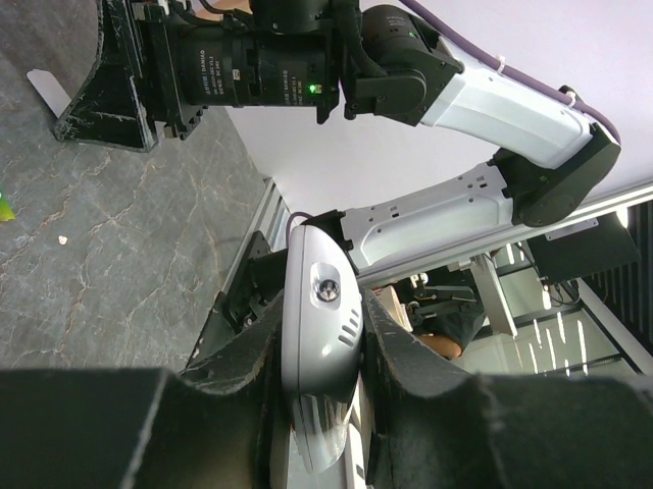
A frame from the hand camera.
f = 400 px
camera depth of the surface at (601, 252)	922 mm
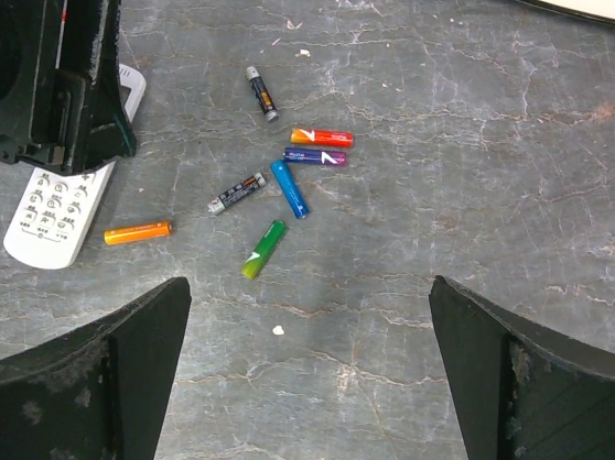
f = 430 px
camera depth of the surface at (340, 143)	303 mm
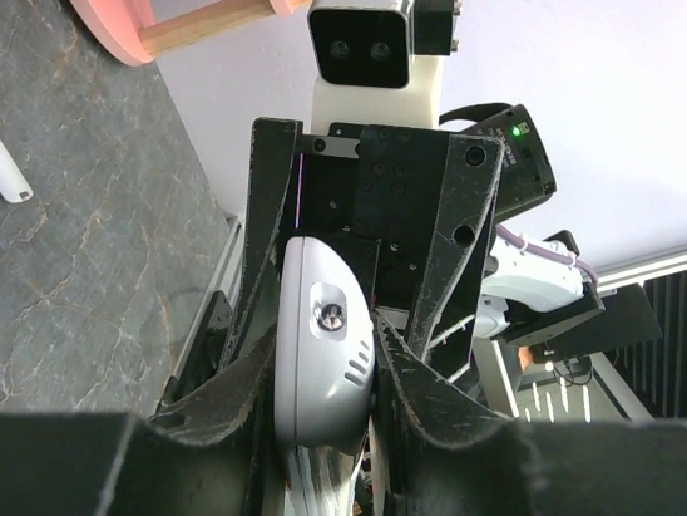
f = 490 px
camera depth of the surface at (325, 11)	197 mm
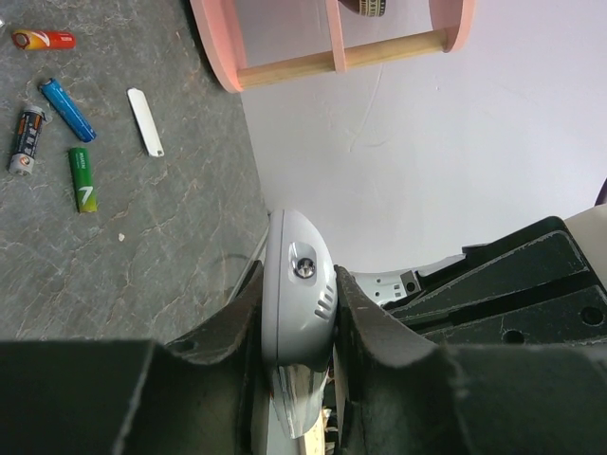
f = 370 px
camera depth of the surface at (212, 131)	518 mm
